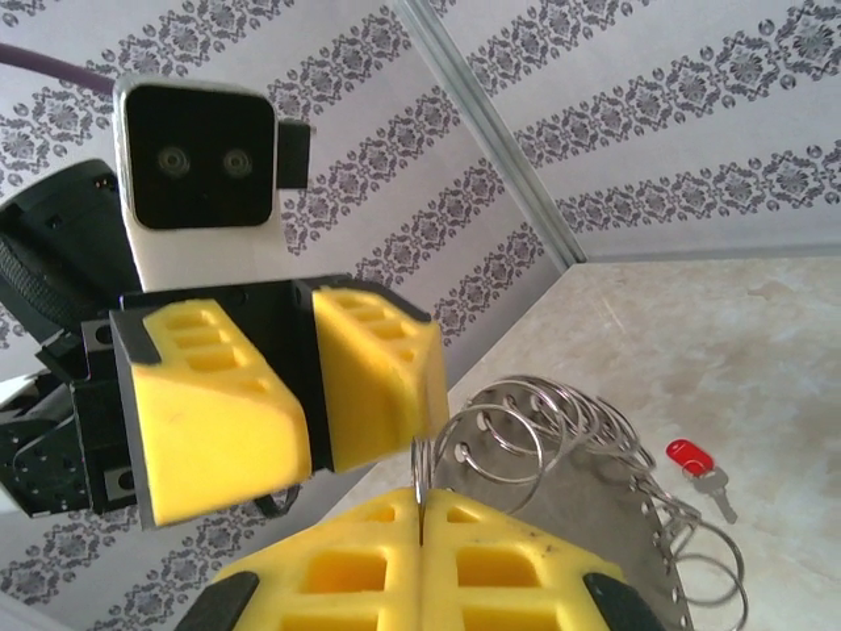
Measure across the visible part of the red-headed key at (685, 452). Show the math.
True size ≈ 4.2 cm
Opposite edges: (672, 441), (708, 472)
Size in pixels = √((708 - 672)² + (472 - 441)²) = 48 px
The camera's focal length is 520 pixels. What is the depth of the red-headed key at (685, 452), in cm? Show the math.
Depth = focal length × true size / size in pixels = 520 × 4.2 / 48 = 45.5 cm
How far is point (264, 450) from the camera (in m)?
0.098
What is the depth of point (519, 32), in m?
0.681
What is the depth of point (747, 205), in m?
0.607
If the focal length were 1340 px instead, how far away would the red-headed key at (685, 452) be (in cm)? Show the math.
Depth = focal length × true size / size in pixels = 1340 × 4.2 / 48 = 117.2 cm
